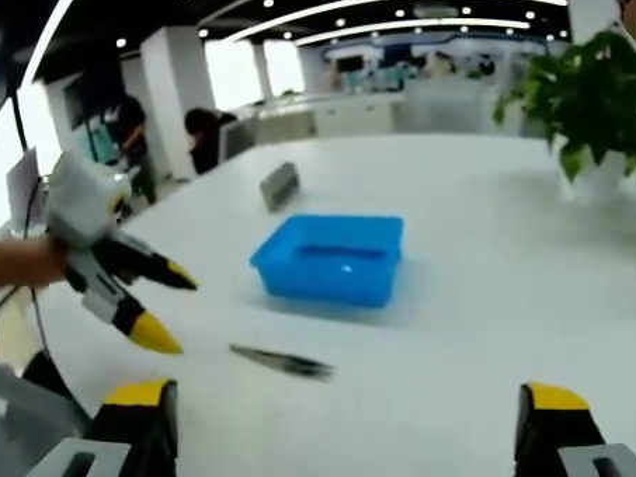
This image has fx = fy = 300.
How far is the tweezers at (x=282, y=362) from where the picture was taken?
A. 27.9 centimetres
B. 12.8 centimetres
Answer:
A
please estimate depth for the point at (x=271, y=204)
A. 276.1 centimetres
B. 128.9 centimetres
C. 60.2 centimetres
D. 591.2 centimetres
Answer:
C
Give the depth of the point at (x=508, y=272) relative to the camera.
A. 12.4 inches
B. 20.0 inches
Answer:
A
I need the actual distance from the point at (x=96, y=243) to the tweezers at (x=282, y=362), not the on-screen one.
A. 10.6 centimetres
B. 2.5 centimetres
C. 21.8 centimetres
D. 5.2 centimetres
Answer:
C
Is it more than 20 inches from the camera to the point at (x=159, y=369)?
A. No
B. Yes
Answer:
A
